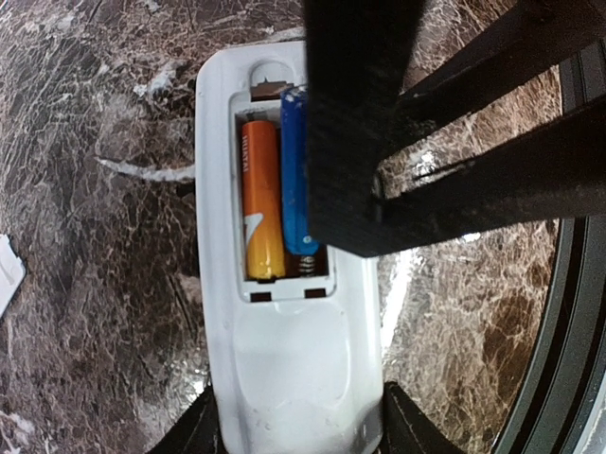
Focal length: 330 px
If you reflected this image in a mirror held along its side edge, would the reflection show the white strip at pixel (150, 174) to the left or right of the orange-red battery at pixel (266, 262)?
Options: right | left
right
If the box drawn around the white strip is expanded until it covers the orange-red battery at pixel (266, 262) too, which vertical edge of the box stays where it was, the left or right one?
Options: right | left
left
